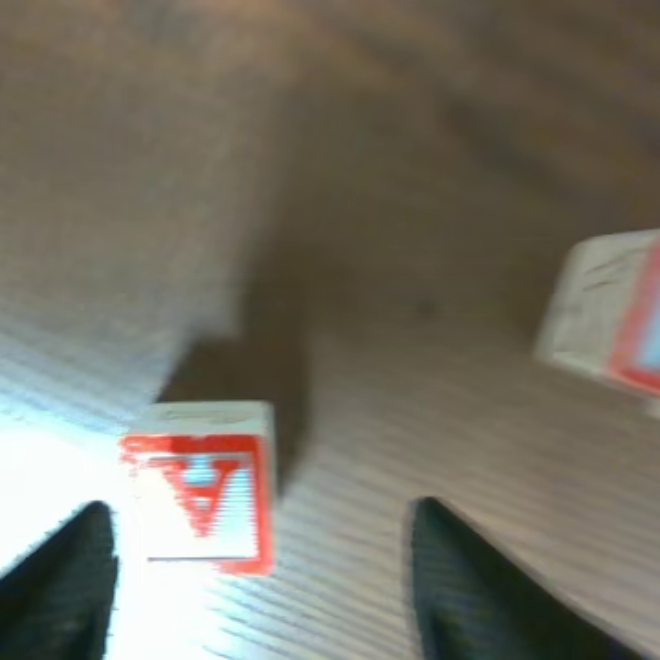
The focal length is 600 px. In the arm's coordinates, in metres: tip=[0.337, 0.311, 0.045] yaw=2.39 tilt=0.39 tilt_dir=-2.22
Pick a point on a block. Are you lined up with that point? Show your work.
Block: pixel (197, 446)
Where the gripper would land: (259, 497)
Gap right in the image ≈ -0.012 m
Gap up in the image ≈ 0.010 m
Image right, in the arm's axes = (cos(yaw), sin(yaw)) = (cos(2.39), sin(2.39)) = (-0.731, 0.683)
Image up, in the arm's axes = (-sin(yaw), cos(yaw)) = (-0.683, -0.731)
Move = gap right × image right + gap up × image up = -0.012 × (-0.731, 0.683) + 0.010 × (-0.683, -0.731) = (0.002, -0.016) m
Goal = tip + move = (0.337, 0.311) + (0.002, -0.016) = (0.339, 0.295) m
Length of the move = √(0.002² + (-0.016)²) = 0.016 m
Lined up (within 0.02 m)? 0.016 < 0.02, so yes
